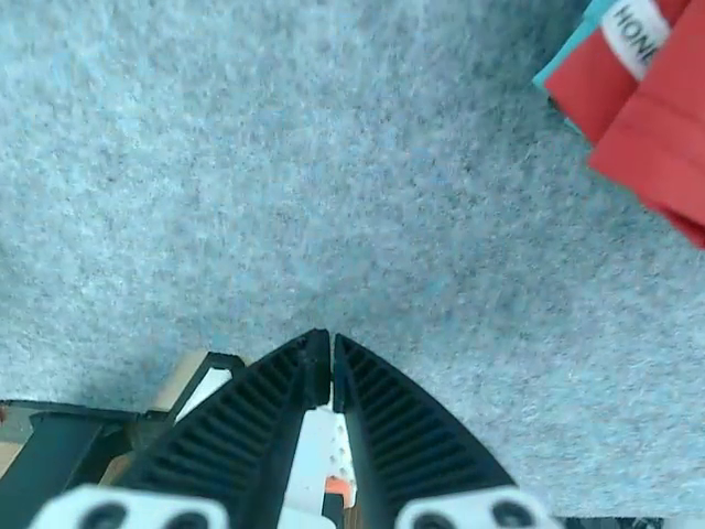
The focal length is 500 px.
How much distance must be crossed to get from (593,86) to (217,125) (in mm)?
118

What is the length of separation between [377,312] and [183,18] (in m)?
0.129

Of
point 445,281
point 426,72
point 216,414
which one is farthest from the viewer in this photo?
point 445,281

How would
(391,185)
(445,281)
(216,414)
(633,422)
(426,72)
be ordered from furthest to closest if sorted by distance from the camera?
(633,422) > (445,281) > (391,185) > (426,72) > (216,414)

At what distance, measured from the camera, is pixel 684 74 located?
100mm

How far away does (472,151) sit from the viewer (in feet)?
0.554

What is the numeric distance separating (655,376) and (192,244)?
20.8 cm

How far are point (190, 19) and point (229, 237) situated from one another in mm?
79

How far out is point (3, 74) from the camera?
6.62 inches

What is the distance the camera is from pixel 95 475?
0.265 m

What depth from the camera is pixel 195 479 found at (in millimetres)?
82

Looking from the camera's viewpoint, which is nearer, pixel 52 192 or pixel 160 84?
pixel 160 84

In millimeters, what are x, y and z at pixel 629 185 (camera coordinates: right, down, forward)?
(59, -18, 111)

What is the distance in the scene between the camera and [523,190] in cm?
17.5

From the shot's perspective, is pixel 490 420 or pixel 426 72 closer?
pixel 426 72

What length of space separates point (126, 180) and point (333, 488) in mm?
178

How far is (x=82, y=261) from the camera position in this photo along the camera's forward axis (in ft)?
0.697

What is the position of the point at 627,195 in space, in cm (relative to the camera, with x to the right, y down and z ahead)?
(9.2, -2.4, 17.3)

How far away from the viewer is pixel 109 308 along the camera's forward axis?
0.227 m

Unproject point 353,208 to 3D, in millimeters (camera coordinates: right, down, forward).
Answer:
(-4, -21, 185)

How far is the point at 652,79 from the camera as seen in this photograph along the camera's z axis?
10.2cm

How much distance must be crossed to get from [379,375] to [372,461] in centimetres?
2.7

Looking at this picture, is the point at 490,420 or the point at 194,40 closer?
the point at 194,40
